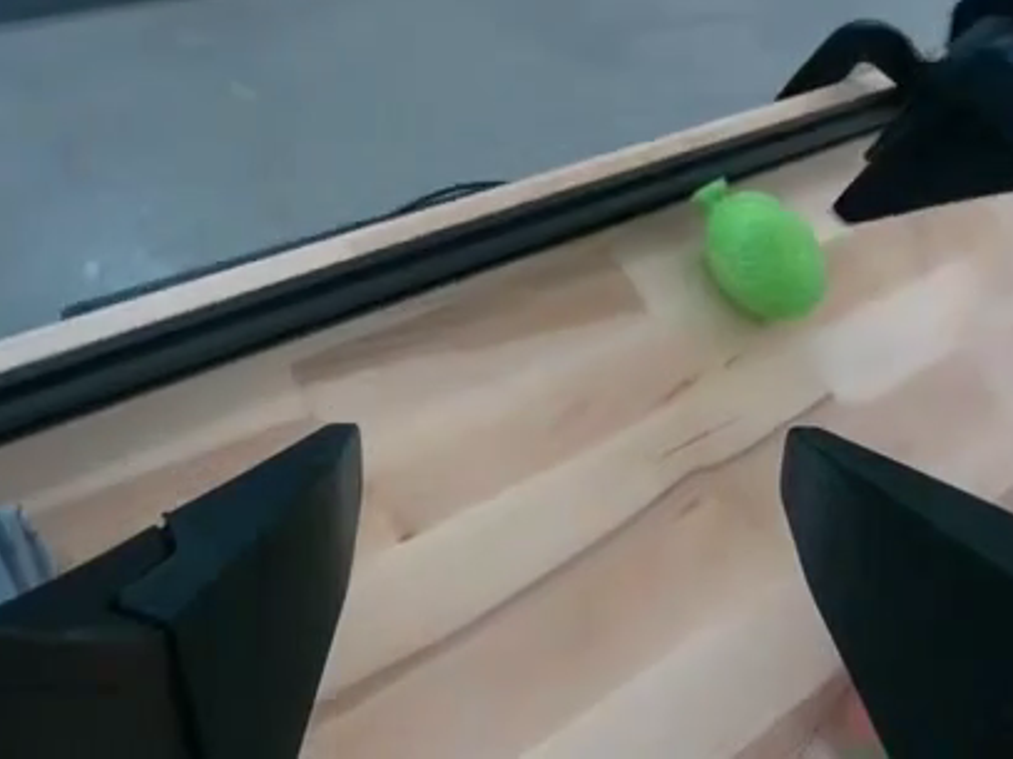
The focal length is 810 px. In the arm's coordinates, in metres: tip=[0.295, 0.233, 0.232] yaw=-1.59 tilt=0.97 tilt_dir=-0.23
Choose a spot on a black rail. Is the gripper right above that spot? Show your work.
Black rail: pixel (449, 237)
Where the gripper would land: (352, 705)
Error right in the image ≈ 0.020 m
Error up in the image ≈ 0.195 m
Image right, in the arm's axes = (cos(yaw), sin(yaw)) = (cos(-1.59), sin(-1.59)) = (-0.019, -1.000)
Image up, in the arm's axes = (-sin(yaw), cos(yaw)) = (1.000, -0.019)
Move = error right × image right + error up × image up = 0.020 × (-0.019, -1.000) + 0.195 × (1.000, -0.019) = (0.195, -0.024) m
Target = tip + move = (0.295, 0.233) + (0.195, -0.024) = (0.490, 0.209) m
Distance to move = √(0.195² + (-0.024)²) = 0.196 m
Lined up (within 0.02 m)? 0.196 ≥ 0.02, so no
